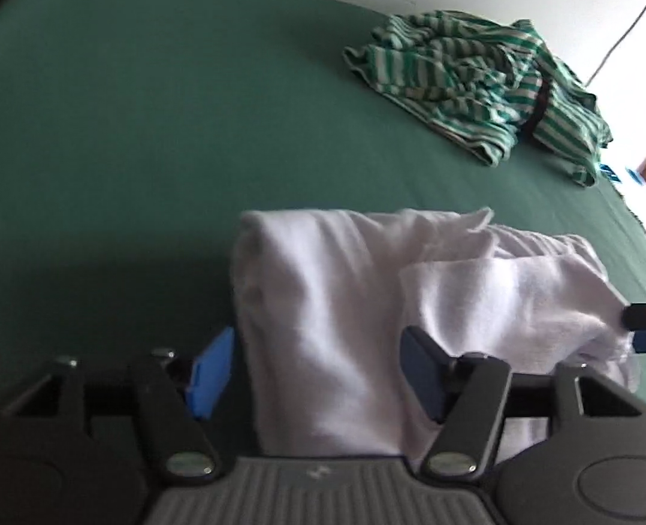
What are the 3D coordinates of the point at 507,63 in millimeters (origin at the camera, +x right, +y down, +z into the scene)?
(227, -240, 475)

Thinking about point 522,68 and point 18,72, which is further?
point 522,68

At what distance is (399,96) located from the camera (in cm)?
44.8

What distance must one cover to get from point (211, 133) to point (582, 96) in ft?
1.723

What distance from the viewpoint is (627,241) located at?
0.476m

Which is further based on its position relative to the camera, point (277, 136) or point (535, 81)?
point (535, 81)

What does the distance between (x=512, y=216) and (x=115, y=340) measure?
34.9 cm

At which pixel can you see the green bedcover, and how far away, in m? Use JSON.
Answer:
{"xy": [117, 139], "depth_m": 0.259}

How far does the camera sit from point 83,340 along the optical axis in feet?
0.578

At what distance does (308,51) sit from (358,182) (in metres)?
0.207

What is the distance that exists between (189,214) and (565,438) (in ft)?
0.734

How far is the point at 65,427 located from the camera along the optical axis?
65 mm

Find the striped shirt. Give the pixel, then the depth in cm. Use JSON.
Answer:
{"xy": [477, 91], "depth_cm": 45.3}

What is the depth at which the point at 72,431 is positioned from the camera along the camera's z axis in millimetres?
65

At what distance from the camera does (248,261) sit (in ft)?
0.634

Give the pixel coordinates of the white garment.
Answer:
[405,301]

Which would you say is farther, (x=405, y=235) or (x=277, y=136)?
(x=277, y=136)

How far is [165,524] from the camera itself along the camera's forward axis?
5.1cm

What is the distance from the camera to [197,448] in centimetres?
6.7

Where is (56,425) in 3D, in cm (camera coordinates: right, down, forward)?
(-4.7, 3.0, 6.5)
